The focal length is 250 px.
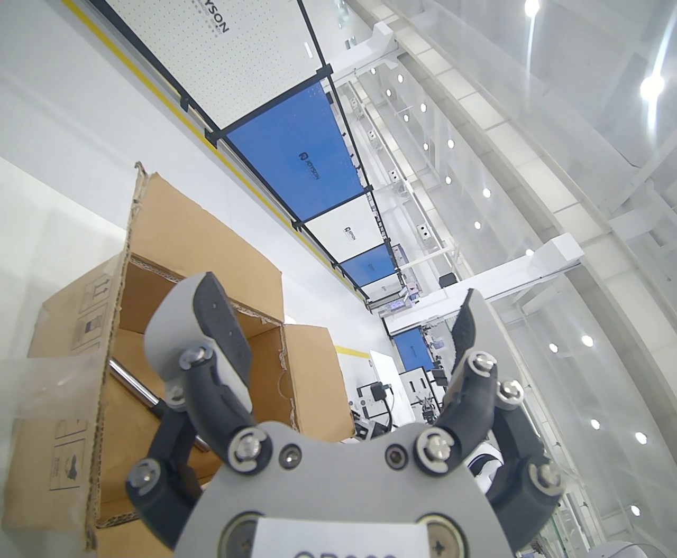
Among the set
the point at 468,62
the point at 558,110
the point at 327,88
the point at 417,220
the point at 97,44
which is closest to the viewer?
the point at 97,44

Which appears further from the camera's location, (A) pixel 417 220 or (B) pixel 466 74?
(A) pixel 417 220

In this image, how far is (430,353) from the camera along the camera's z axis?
6.419 meters

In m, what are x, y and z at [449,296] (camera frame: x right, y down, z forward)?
(2.574, 0.411, 6.209)

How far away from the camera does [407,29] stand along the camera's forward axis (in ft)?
20.511

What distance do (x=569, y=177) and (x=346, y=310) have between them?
509.3 centimetres

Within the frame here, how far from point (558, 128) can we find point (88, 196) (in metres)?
6.642

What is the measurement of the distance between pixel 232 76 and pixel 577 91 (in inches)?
214.02

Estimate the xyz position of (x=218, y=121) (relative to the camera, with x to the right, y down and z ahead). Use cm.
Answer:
(-105.4, -131.7, 204.1)

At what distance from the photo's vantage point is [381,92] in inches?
304.45

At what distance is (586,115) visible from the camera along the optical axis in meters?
3.907

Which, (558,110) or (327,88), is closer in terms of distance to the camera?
(327,88)

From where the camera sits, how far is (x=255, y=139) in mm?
2263

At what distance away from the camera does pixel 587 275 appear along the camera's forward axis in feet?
15.633

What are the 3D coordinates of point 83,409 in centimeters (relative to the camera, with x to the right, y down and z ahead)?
(-19.7, 9.8, 17.5)

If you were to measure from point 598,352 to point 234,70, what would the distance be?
755.6 cm

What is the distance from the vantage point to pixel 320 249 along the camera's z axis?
13.186ft

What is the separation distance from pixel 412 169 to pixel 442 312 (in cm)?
439.3

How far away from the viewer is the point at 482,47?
4.935 m

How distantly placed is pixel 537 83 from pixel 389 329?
19.776ft

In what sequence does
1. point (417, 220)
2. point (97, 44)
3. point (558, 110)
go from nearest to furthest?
point (97, 44)
point (558, 110)
point (417, 220)

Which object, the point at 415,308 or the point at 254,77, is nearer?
the point at 254,77

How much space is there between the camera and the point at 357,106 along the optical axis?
755.5 cm
